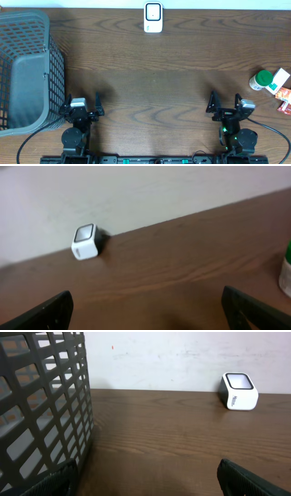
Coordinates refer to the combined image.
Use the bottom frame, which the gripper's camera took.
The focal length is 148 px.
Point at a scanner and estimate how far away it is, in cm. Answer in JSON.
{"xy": [239, 391], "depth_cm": 44.6}
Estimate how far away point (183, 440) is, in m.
0.357
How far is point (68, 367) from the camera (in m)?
0.199
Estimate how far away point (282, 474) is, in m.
0.274
